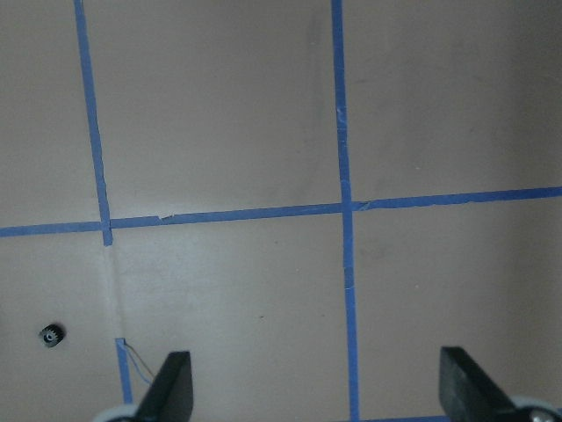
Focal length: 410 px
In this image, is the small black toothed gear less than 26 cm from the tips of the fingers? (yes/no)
no

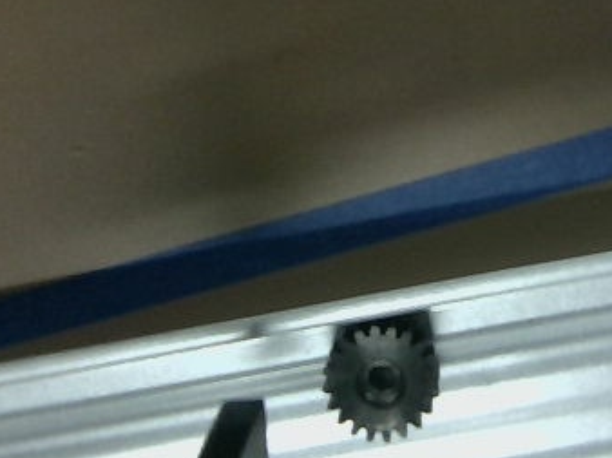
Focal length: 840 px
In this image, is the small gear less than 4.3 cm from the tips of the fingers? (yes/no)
yes

